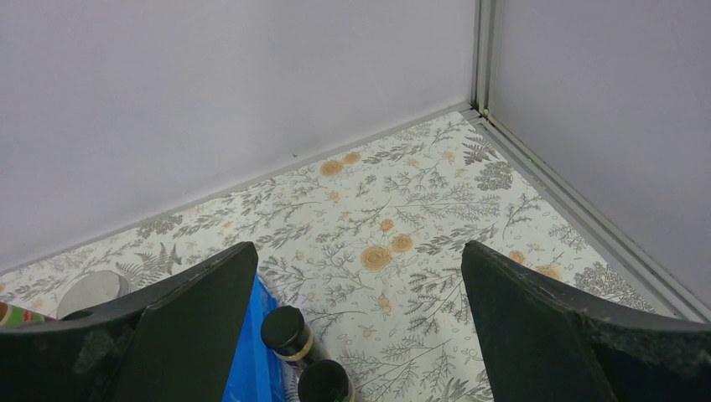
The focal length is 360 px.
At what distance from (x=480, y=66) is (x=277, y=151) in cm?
38.8

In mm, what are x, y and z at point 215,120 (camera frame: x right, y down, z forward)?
(-226, -134, 567)

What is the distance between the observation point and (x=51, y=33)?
1.402 ft

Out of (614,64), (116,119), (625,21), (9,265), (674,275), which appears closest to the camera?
(625,21)

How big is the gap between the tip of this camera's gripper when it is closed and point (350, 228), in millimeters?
376

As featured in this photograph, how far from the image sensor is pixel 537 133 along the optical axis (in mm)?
590

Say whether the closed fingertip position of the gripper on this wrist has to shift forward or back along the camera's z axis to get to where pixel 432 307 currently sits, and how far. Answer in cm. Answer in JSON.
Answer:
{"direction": "forward", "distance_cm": 27.2}

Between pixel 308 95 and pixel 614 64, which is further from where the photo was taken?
pixel 308 95

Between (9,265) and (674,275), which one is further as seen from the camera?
(9,265)

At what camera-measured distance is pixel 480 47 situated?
614mm

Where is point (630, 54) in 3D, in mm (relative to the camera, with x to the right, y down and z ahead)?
(291, -162, 384)

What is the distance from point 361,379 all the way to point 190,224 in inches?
15.10

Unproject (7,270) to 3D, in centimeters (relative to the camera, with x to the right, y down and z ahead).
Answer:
(-60.0, 11.1, 61.3)

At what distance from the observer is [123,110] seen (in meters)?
0.51

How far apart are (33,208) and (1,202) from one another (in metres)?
0.04

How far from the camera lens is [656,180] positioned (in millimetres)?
413

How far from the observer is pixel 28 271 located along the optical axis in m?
0.59

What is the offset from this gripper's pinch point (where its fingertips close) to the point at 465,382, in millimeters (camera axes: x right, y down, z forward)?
(108, 160, 213)

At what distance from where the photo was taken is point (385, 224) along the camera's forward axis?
51.8cm

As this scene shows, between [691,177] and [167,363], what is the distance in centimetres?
49.1

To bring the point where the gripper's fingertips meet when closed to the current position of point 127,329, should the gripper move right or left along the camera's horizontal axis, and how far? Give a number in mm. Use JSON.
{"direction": "left", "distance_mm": 44}

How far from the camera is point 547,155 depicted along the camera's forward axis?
1.921 feet

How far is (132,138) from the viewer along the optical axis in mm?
544

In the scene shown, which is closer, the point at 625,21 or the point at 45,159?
the point at 625,21

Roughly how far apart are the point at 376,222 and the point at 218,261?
412 millimetres

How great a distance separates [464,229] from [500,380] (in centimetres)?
39.0

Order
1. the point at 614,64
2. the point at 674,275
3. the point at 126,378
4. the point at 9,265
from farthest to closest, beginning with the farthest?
1. the point at 9,265
2. the point at 674,275
3. the point at 614,64
4. the point at 126,378
